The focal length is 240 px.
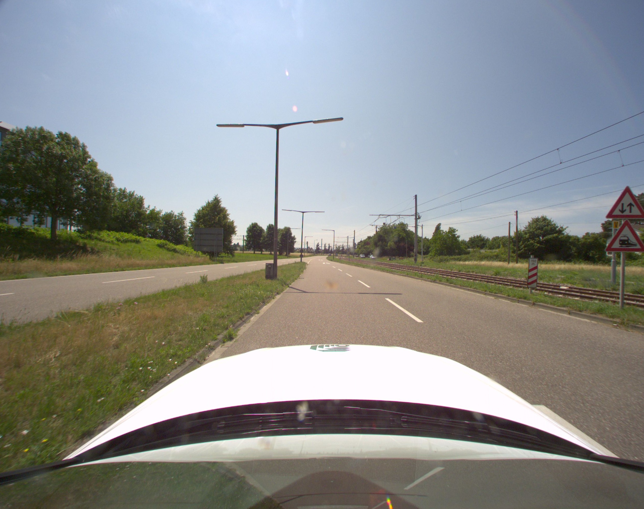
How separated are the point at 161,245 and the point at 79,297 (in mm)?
34917

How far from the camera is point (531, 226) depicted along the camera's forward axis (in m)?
52.6

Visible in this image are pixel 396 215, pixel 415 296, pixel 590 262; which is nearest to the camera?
pixel 415 296

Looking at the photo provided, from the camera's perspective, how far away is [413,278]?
15.3 m

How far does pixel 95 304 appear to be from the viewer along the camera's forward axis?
22.8 ft

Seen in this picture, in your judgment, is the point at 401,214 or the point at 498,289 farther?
the point at 401,214

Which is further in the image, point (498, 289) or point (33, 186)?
point (33, 186)

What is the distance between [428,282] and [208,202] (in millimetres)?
33504

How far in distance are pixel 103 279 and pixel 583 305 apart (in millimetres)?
18587

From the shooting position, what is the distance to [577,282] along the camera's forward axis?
1398 centimetres

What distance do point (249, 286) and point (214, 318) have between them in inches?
158

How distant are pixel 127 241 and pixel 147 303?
3483 cm

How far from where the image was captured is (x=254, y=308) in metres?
6.49

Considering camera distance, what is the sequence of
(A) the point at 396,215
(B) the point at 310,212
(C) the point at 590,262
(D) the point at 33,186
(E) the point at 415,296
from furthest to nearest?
(C) the point at 590,262 → (B) the point at 310,212 → (A) the point at 396,215 → (D) the point at 33,186 → (E) the point at 415,296

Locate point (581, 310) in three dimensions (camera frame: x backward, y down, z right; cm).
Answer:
(-583, 136, 617)

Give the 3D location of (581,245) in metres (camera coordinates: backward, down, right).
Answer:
(-46.56, -1.37, 49.17)

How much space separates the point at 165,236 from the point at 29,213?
3613 centimetres

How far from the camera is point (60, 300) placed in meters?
7.31

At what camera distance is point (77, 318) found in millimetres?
4955

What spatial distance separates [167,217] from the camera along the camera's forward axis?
5856 cm

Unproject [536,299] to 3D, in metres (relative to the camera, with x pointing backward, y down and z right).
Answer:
(-7.14, 1.34, 6.22)

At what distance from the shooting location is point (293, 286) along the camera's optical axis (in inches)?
464

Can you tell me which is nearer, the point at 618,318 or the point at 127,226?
the point at 618,318
